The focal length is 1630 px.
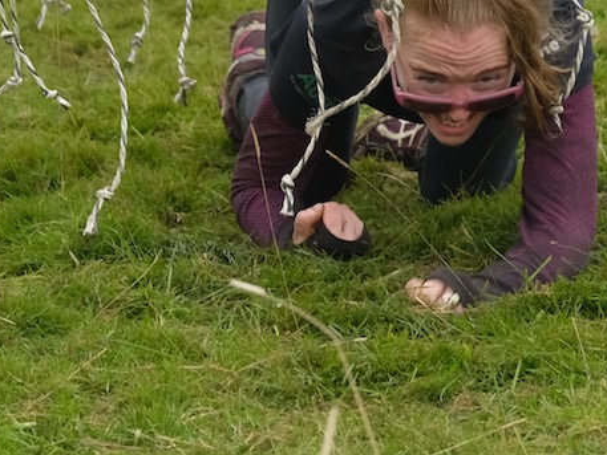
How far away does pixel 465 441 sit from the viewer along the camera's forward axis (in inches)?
113

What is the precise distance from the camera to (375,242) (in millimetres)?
3774

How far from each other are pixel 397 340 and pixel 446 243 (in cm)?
56

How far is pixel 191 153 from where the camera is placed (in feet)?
14.3

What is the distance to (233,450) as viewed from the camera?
9.50ft

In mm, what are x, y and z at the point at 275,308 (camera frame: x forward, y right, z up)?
(3449, -59, -170)

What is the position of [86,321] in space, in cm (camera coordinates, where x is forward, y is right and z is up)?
(340, -45, -19)

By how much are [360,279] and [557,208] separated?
49 cm

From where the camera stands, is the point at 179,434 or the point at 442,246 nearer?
the point at 179,434

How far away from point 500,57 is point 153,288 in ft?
3.30

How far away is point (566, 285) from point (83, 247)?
3.68ft

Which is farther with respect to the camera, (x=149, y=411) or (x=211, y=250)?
(x=211, y=250)

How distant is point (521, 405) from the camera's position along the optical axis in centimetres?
301

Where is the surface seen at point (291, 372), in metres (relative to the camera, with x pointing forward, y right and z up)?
(3.17, -0.02, -0.28)

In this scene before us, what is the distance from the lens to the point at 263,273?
3.59 metres

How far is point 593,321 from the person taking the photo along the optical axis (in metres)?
3.33

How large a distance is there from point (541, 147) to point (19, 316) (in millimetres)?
1138

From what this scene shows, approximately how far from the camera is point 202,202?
4.04 meters

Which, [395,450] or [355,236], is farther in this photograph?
[355,236]

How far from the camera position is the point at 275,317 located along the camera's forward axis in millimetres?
3420

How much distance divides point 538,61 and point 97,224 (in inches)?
50.3
